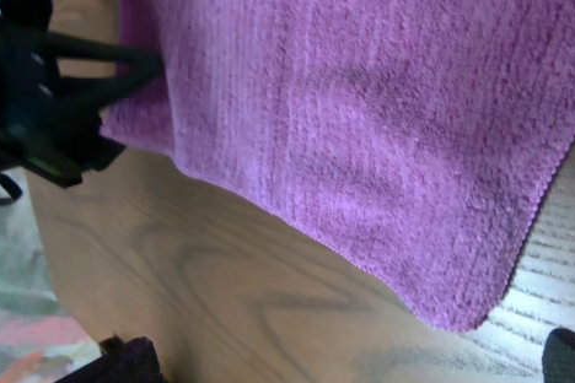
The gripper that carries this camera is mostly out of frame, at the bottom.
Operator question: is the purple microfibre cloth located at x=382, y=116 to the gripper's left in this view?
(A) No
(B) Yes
(A) No
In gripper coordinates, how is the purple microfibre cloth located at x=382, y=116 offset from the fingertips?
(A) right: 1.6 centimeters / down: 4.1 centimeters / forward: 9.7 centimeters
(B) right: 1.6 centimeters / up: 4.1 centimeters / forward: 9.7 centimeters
(B) right: 1.6 centimeters / up: 4.1 centimeters / forward: 9.7 centimeters
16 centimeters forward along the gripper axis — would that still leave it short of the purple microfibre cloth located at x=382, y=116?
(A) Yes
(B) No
(B) No
